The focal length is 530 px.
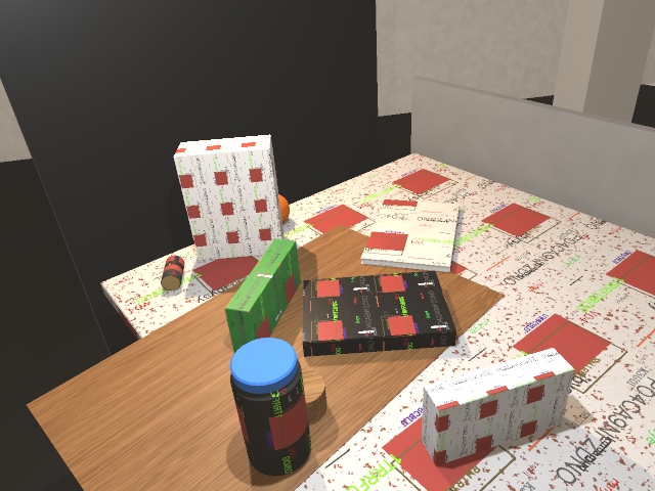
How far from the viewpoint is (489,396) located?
547 mm

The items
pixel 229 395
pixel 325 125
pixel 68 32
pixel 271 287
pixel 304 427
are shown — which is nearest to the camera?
pixel 304 427

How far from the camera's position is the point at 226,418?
0.657 meters

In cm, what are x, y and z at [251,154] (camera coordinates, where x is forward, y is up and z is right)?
(86.9, 14.9, -12.5)

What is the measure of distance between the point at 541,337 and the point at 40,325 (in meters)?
2.182

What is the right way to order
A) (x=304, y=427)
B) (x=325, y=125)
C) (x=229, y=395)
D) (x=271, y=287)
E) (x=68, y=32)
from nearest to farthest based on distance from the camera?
(x=304, y=427)
(x=229, y=395)
(x=271, y=287)
(x=68, y=32)
(x=325, y=125)

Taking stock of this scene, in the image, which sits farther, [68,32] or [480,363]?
[68,32]

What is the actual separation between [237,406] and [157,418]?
18.2 cm

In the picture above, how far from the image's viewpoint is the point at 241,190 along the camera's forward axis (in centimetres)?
90.2

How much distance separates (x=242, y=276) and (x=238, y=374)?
1.349ft

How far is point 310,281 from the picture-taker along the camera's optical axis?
844mm

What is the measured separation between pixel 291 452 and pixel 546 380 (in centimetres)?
28.3

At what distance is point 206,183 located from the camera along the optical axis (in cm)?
89.1

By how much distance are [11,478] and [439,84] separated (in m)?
1.705

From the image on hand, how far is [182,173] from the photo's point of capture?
87.9 cm

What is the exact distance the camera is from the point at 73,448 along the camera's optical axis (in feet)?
2.086

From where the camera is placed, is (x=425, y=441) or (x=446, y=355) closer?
(x=425, y=441)

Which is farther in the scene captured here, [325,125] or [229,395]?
[325,125]

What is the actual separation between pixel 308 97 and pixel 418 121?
269 mm

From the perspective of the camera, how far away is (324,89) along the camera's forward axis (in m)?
1.268

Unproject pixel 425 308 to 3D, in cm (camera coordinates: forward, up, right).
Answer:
(76.8, -9.2, 14.2)

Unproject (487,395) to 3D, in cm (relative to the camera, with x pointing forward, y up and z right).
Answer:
(54.7, -15.5, 16.6)

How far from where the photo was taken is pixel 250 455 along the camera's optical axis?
58.1 centimetres
